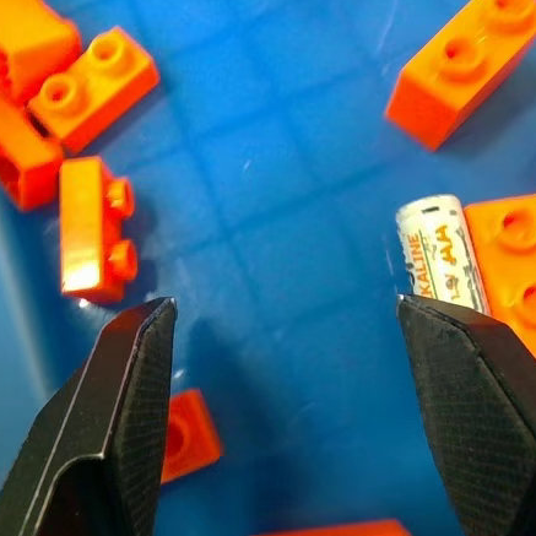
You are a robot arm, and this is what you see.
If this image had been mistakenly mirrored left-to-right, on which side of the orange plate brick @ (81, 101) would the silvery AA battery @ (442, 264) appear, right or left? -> left
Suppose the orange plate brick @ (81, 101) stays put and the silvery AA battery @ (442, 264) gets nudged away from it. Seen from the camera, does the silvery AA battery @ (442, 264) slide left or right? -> right
